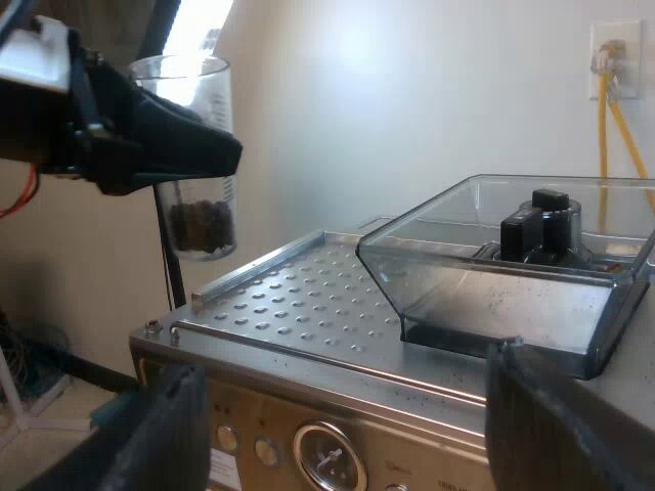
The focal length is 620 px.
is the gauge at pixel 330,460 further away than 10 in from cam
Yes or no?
yes
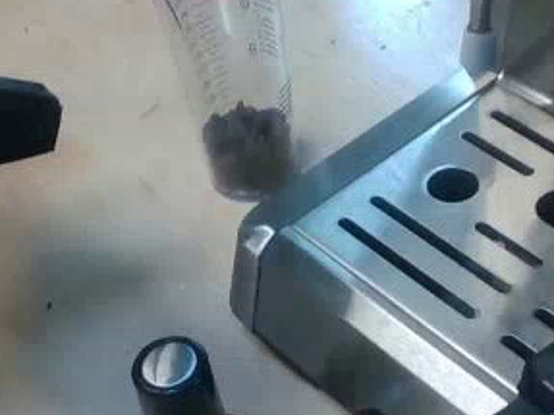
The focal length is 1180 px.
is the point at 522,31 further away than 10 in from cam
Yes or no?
yes
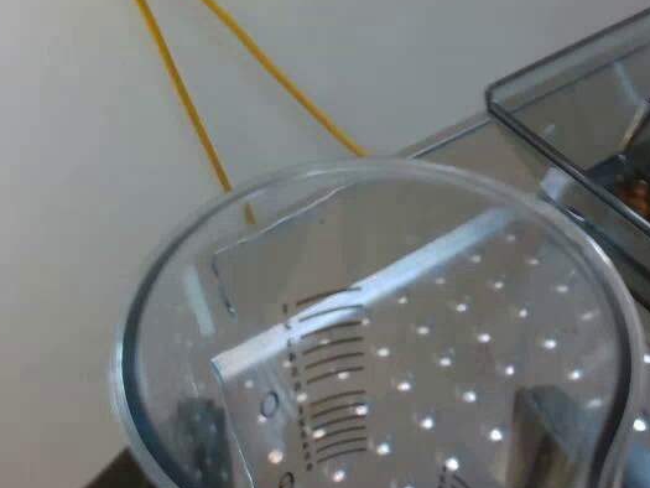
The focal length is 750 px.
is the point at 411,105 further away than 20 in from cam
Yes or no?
yes
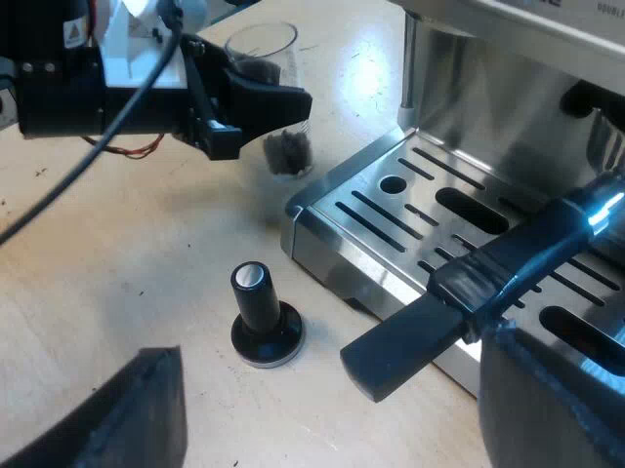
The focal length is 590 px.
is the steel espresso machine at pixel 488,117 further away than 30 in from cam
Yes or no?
no
